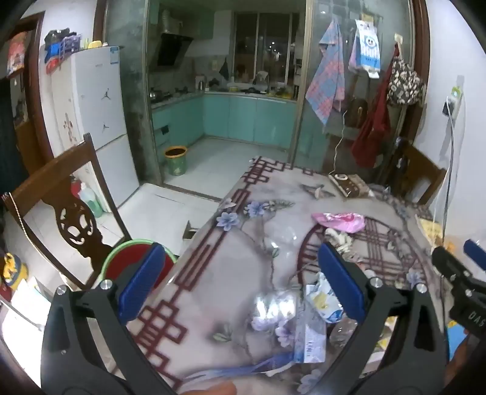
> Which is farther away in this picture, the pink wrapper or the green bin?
the green bin
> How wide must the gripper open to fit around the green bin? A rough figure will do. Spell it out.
two hundred thirteen millimetres
